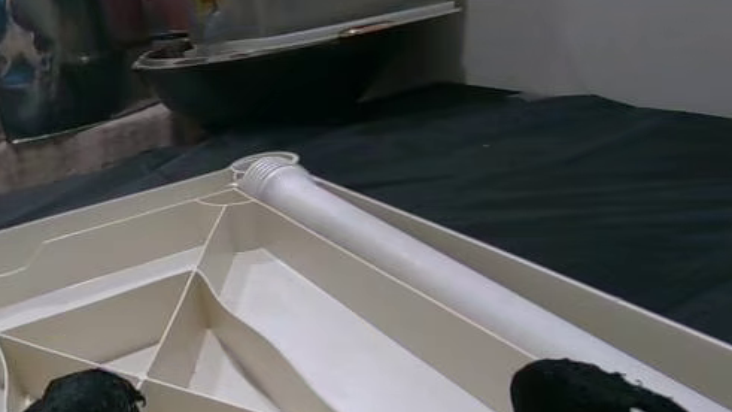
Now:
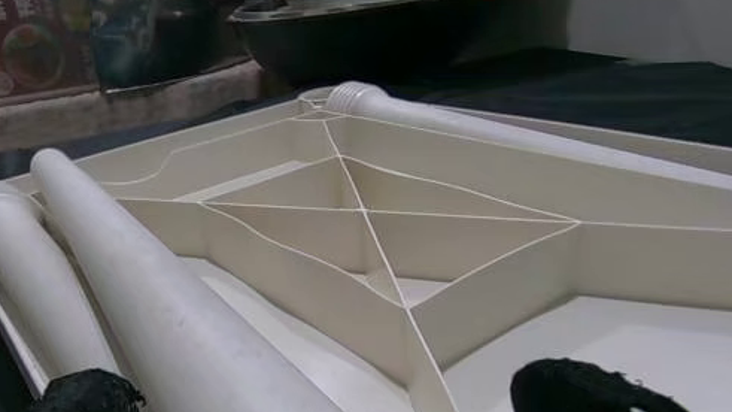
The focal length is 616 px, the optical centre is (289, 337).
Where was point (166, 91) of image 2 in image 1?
[76, 138]
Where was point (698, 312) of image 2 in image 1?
hidden
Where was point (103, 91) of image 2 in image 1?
[10, 142]
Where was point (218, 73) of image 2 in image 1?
[129, 117]
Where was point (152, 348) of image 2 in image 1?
out of view
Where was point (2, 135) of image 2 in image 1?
out of view
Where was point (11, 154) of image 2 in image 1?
out of view
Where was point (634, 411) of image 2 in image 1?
on the gripper
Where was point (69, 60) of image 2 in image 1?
out of view
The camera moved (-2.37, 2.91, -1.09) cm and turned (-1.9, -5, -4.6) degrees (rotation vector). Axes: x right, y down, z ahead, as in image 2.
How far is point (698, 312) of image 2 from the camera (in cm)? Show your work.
Same point in image 1: hidden, so can't triangulate
Depth ~ 24.1 cm
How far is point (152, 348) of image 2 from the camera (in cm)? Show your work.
Same point in image 1: out of view, so can't triangulate
Depth ~ 16.4 cm
